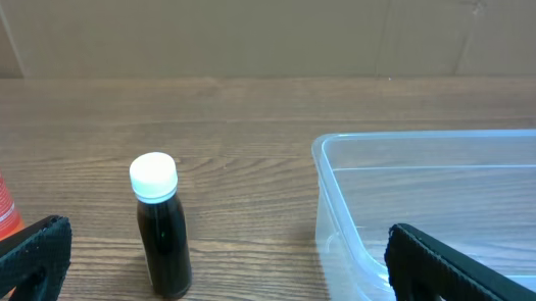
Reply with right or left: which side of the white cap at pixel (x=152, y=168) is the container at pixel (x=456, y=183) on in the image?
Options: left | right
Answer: right
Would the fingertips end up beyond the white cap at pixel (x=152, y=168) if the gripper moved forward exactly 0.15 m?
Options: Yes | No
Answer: Yes
